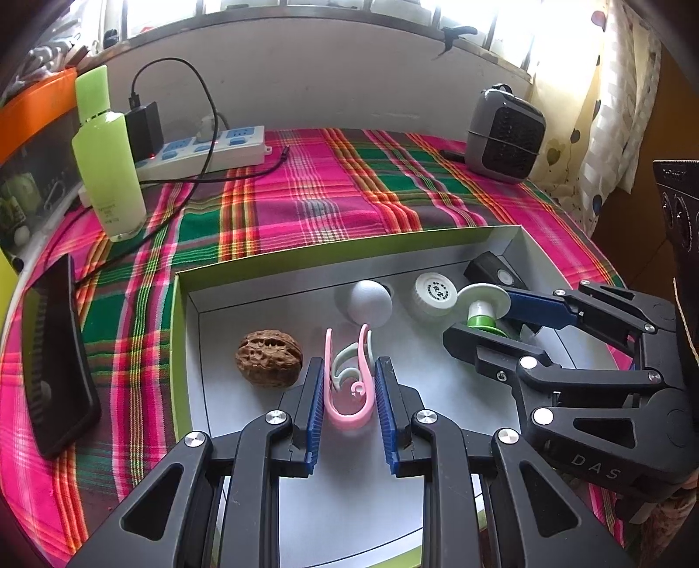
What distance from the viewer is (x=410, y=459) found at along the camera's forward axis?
65 mm

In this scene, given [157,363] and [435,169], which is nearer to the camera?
[157,363]

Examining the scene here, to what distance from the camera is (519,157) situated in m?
0.286

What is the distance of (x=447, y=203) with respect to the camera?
0.250m

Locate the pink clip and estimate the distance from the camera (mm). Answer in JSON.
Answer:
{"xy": [350, 421], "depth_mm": 99}

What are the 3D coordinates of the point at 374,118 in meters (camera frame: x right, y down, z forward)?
(0.047, -0.338, 0.429)

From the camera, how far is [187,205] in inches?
7.91

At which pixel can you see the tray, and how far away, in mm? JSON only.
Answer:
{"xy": [305, 261], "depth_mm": 137}

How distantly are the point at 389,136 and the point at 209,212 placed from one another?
30.2 cm

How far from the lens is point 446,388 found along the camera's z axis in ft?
0.430

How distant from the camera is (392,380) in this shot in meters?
0.099

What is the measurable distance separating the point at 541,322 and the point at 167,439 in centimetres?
20.9

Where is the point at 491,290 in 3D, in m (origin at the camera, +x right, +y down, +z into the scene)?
(0.077, -0.004, 0.132)

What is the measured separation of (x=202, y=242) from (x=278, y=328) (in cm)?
9.7

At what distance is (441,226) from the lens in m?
0.216

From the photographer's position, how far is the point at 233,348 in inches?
5.10

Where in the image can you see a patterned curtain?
[612, 88]

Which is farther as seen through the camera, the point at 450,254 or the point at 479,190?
the point at 479,190

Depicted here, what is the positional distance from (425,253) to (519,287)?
6.9 cm

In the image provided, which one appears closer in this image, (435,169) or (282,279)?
(282,279)
